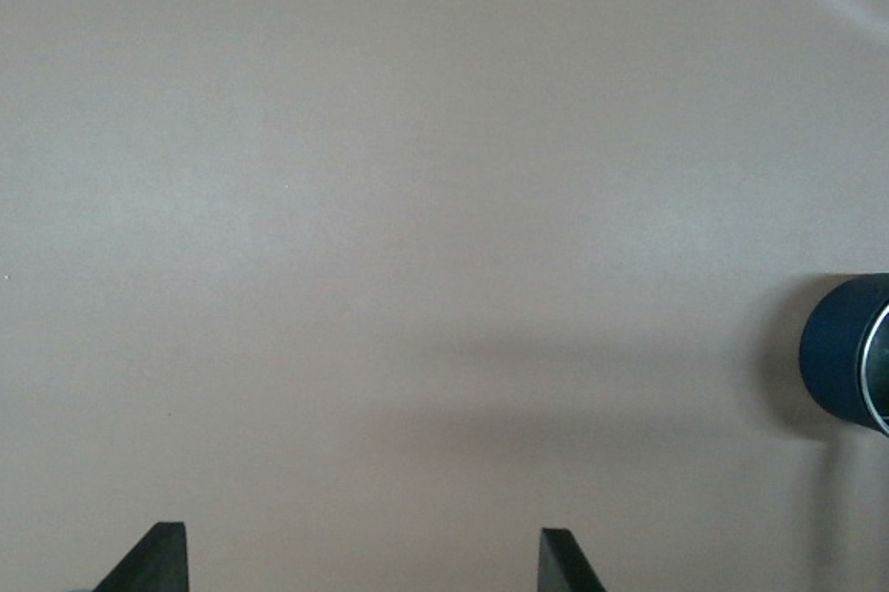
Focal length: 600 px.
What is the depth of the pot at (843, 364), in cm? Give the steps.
True span ≈ 14.0 cm
Edges: (843, 282), (843, 420)
Span in pixels = 420 − 282 = 138 px
Depth = focal length × true span / span in pixels = 600 × 14.0 / 138 = 60.9 cm
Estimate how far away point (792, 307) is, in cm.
62.2
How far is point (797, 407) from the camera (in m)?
0.634
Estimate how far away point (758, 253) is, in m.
0.615
